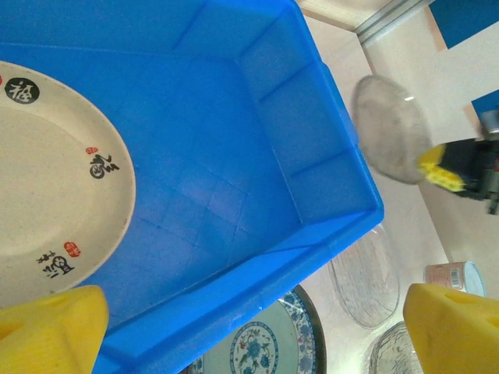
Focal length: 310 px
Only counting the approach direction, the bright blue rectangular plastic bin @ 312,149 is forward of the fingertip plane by 24 centimeters.
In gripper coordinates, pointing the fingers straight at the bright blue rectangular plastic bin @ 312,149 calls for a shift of 6 centimeters to the right and 3 centimeters down.
